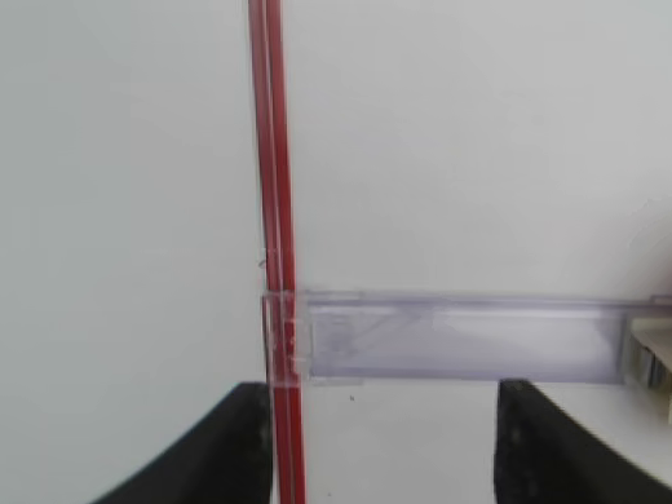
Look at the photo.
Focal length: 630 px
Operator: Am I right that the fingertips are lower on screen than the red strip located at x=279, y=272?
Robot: yes
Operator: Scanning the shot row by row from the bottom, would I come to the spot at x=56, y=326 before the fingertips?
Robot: no
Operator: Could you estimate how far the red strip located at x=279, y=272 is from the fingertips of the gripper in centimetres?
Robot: 12.5
